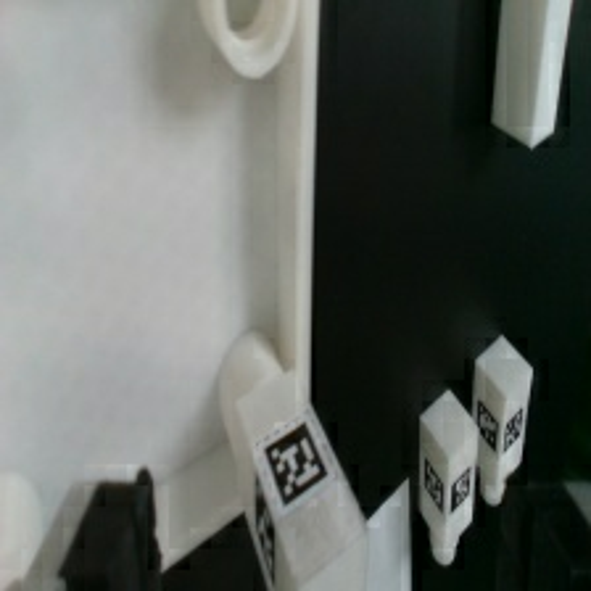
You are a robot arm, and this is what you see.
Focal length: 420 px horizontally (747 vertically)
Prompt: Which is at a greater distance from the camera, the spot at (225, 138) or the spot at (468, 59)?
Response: That's the spot at (468, 59).

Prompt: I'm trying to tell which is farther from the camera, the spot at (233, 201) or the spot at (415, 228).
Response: It would be the spot at (415, 228).

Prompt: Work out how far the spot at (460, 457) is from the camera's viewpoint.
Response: It's roughly 312 mm from the lens.

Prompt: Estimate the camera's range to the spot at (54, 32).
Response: Somewhere near 146 mm.

